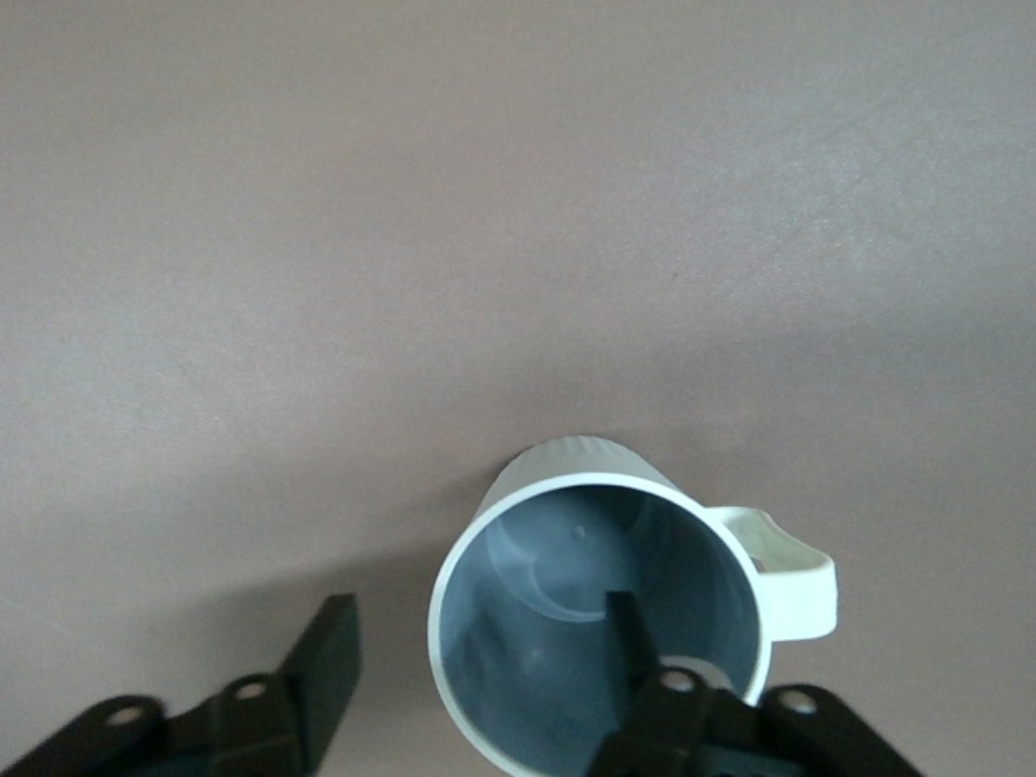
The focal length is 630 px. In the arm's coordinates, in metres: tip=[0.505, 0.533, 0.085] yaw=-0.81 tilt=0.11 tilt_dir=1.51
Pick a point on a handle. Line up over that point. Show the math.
Handle: at (797, 591)
Where the gripper would land: (505, 543)
Offset right in the picture ≈ 0.083 m
Offset up in the picture ≈ 0.005 m (measured parallel to the ground, though from here the point appears below the landing spot)
Picture right, in the arm's axes = (cos(yaw), sin(yaw)) = (cos(-0.81), sin(-0.81)) = (0.689, -0.724)
Picture up, in the arm's axes = (-sin(yaw), cos(yaw)) = (0.724, 0.689)
Move = offset right × picture right + offset up × picture up = 0.083 × (0.689, -0.724) + 0.005 × (0.724, 0.689) = (0.061, -0.057) m
Goal = tip + move = (0.505, 0.533) + (0.061, -0.057) = (0.566, 0.476) m
Distance to move = √(0.061² + (-0.057)²) = 0.083 m
Lined up before moving (within 0.02 m)? 0.083 ≥ 0.02, so no
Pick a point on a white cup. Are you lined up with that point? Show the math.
White cup: at (580, 522)
Where the gripper would land: (505, 543)
Offset right in the picture ≈ 0.027 m
Offset up in the picture ≈ 0.007 m
Picture right, in the arm's axes = (cos(yaw), sin(yaw)) = (cos(-0.81), sin(-0.81)) = (0.689, -0.724)
Picture up, in the arm's axes = (-sin(yaw), cos(yaw)) = (0.724, 0.689)
Move = offset right × picture right + offset up × picture up = 0.027 × (0.689, -0.724) + 0.007 × (0.724, 0.689) = (0.024, -0.015) m
Goal = tip + move = (0.505, 0.533) + (0.024, -0.015) = (0.529, 0.518) m
Distance to move = √(0.024² + (-0.015)²) = 0.028 m
Lined up (within 0.02 m)? 0.028 ≥ 0.02, so no
